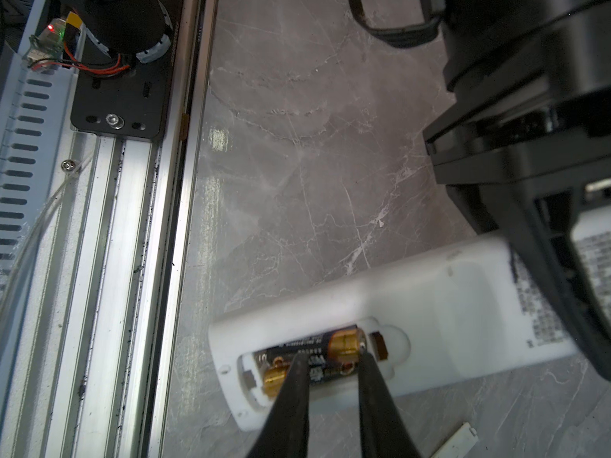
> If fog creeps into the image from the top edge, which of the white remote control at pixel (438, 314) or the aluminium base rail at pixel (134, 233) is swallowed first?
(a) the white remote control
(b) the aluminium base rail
(b) the aluminium base rail
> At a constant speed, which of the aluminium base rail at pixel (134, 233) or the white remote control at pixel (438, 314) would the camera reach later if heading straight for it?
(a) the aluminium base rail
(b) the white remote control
(a) the aluminium base rail
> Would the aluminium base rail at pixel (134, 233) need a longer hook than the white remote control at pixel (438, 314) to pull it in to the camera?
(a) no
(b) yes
(b) yes
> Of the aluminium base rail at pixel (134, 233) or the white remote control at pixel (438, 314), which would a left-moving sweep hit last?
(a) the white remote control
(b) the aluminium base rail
(b) the aluminium base rail
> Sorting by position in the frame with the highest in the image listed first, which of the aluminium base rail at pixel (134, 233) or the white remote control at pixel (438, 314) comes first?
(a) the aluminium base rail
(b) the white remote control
(a) the aluminium base rail
